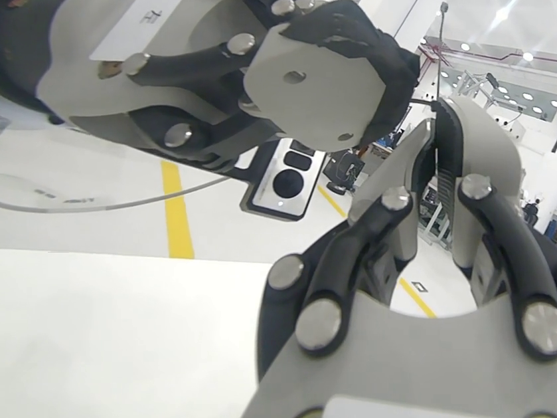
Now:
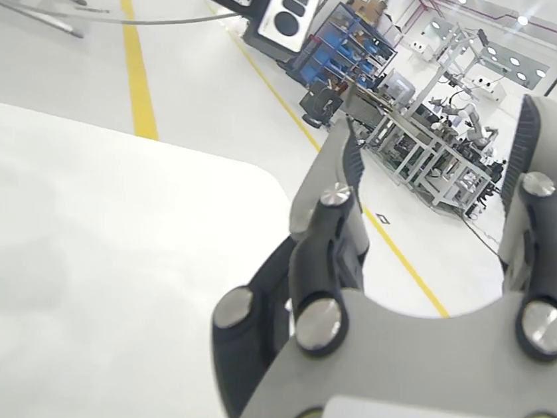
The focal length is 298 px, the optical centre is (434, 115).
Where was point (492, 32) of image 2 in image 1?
[500, 72]
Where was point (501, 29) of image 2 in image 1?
[508, 68]
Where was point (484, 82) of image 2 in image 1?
[501, 122]
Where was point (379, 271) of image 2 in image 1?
hidden
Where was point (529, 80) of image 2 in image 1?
[546, 113]
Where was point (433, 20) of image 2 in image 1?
[441, 70]
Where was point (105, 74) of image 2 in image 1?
[140, 174]
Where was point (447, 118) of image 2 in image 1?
hidden
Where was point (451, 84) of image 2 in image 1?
hidden
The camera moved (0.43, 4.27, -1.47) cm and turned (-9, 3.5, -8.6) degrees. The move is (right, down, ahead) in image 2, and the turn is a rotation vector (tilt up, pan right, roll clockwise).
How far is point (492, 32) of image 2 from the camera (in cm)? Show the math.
In image 1: (500, 72)
Lens distortion: small
Corrected for the turn = (500, 72) rotated by (9, -3.5, 8.6) degrees = (492, 33)
Shift in y = 33 - 32 = 1 px, too small to triangulate
Estimated depth ≈ 674.2 cm
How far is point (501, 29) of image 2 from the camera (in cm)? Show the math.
In image 1: (508, 68)
Lens distortion: small
Corrected for the turn = (508, 68) rotated by (9, -3.5, 8.6) degrees = (501, 30)
Shift in y = 30 - 29 = 1 px, too small to triangulate
Estimated depth ≈ 668.5 cm
